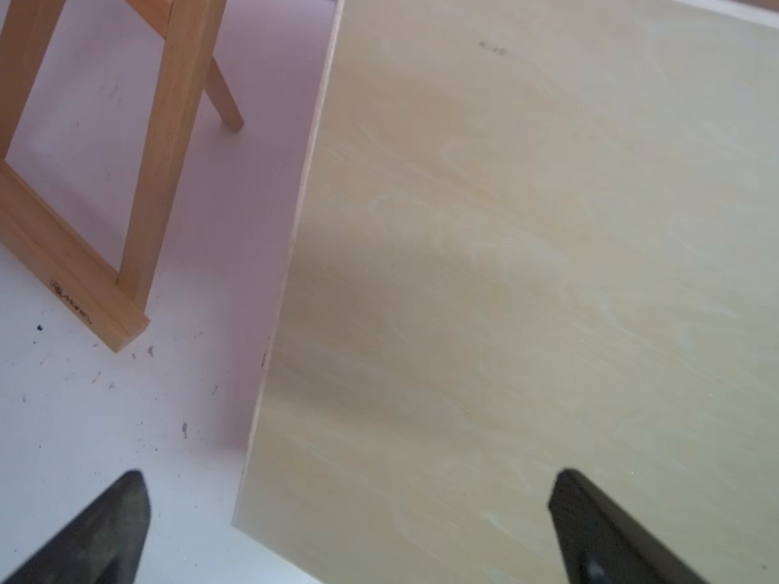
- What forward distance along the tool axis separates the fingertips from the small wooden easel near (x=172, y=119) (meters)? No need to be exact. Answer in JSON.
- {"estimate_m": 0.17}
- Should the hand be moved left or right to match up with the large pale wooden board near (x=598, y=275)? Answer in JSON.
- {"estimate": "right"}
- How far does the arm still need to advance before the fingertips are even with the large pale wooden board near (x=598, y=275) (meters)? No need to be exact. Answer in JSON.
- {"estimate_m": 0.06}
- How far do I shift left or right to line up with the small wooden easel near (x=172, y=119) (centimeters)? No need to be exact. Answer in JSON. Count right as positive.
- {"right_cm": -9}
